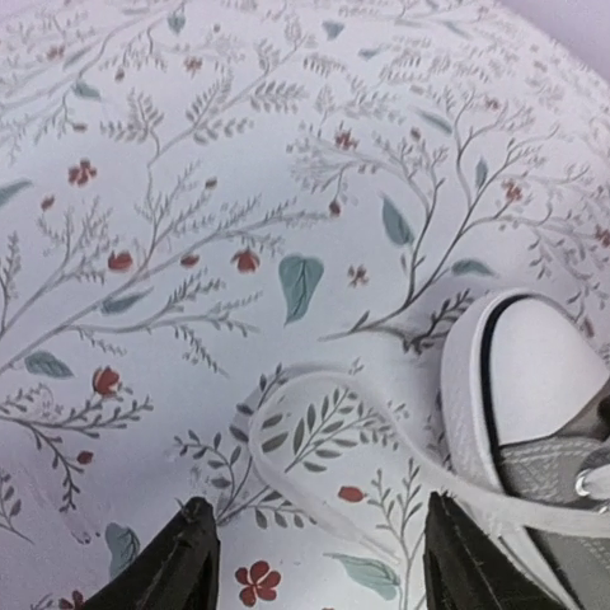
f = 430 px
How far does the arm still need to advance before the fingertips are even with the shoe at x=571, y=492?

18 mm ahead.

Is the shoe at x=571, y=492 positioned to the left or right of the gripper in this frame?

That's right.

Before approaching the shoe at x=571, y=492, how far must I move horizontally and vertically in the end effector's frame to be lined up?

Move 85 mm right and 24 mm down.

